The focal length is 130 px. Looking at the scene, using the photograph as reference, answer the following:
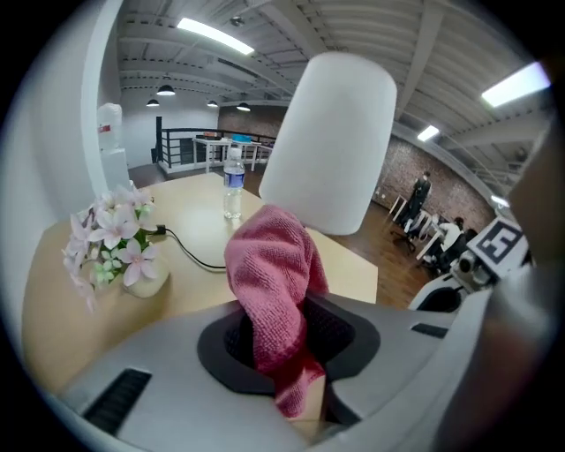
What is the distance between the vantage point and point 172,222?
14.05 inches

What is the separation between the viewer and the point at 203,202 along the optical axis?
0.490m

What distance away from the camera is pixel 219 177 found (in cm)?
73.2

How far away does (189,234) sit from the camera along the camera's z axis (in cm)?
34.3

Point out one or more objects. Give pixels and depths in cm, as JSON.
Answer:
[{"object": "shade", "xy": [332, 141], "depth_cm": 10.4}, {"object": "pink cloth", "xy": [274, 291], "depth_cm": 7.1}]

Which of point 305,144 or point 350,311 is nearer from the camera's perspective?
point 350,311

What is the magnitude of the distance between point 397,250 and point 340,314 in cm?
288.5

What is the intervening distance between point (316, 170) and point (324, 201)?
30 mm

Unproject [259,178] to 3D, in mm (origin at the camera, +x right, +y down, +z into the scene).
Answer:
(-621, -1107, 3206)

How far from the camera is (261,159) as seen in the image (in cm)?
447.3

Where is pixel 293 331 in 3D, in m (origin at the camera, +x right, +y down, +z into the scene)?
(0.006, 0.068, 0.069)

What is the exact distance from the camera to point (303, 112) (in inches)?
4.11

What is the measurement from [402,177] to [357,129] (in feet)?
16.382

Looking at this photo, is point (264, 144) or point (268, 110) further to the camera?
point (268, 110)

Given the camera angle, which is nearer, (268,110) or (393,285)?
(393,285)

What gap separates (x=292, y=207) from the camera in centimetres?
13.5

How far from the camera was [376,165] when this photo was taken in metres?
0.116

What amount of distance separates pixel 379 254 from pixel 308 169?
227.6 cm
